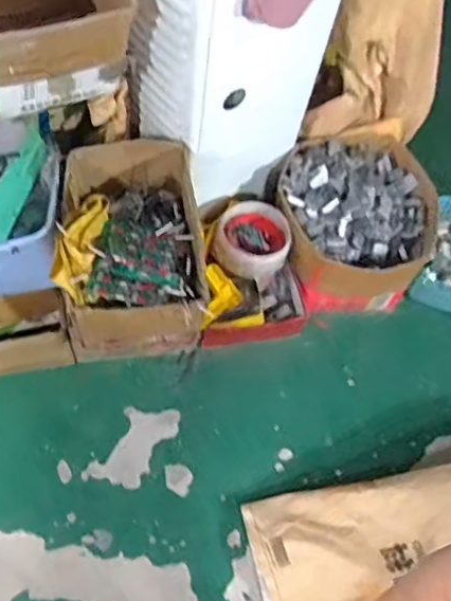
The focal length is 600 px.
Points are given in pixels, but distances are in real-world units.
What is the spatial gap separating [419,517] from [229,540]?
396 millimetres

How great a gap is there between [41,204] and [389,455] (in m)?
0.95

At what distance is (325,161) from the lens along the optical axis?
4.757 feet

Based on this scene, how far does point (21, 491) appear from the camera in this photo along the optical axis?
1.30m

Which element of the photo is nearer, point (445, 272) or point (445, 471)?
point (445, 471)

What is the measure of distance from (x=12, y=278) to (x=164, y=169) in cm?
40.5

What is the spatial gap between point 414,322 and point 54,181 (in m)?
0.93

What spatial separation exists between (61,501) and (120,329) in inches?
17.43

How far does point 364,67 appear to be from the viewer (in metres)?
1.42

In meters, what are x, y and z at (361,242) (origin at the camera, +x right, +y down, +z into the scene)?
(0.303, -0.128, 1.437)

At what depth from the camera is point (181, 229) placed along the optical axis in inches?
49.15

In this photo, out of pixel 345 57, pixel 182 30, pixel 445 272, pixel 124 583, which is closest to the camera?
pixel 182 30

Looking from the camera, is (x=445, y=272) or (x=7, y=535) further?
(x=445, y=272)

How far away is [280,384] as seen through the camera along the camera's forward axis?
4.818ft

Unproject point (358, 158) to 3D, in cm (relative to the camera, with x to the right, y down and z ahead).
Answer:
(32.0, -34.7, 156.5)

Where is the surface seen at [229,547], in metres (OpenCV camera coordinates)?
(0.006, 0.539, 1.301)

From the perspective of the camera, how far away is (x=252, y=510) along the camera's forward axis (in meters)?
1.30

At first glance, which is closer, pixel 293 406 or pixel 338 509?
pixel 338 509

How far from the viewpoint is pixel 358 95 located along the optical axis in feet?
4.85

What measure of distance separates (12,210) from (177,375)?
1.772 ft

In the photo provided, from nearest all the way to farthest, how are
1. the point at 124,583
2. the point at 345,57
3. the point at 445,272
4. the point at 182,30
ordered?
1. the point at 182,30
2. the point at 124,583
3. the point at 345,57
4. the point at 445,272

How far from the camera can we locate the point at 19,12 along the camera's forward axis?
1219 millimetres

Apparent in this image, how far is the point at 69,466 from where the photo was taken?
4.373 ft
